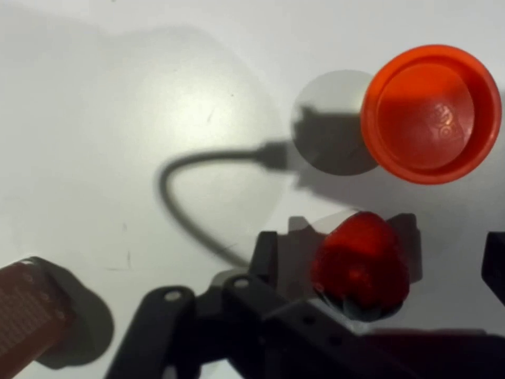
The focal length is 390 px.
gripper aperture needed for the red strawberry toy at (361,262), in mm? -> 45 mm
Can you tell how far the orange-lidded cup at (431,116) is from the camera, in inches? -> 5.8 in
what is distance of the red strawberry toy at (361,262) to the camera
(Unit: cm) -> 16.7 cm
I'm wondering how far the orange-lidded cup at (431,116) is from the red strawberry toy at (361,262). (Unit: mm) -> 67 mm
